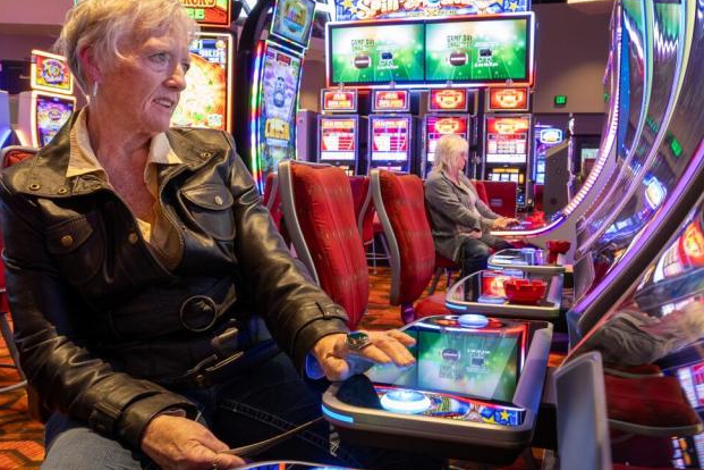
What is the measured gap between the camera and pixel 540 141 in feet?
37.8

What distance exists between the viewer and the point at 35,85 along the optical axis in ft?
25.6

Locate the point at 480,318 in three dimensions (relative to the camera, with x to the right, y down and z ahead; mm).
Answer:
(227, 148, 1287)

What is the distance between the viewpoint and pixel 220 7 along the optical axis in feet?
16.4

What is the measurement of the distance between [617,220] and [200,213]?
840 millimetres

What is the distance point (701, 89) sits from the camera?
3.11 feet

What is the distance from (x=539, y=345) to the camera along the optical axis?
1074 mm

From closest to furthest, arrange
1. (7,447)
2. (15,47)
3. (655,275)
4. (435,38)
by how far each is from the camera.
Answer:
(655,275) → (7,447) → (435,38) → (15,47)

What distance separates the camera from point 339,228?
1.96 meters

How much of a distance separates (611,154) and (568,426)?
9.53ft

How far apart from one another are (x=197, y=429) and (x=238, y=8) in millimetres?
7759

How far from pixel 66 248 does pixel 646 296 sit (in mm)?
886

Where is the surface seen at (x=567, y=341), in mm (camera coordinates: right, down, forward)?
(389, 191, 1313)

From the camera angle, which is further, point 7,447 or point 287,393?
point 7,447

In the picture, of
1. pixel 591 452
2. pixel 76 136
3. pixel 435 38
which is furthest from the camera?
pixel 435 38

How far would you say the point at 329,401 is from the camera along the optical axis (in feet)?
2.66

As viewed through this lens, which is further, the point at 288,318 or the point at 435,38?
the point at 435,38

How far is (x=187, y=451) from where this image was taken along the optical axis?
986 mm

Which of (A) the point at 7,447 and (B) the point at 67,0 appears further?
(B) the point at 67,0

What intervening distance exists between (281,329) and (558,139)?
1084cm

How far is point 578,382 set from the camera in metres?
0.58

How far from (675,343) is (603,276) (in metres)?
0.67

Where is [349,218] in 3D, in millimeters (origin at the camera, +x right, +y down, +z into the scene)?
(-8, -49, 2131)
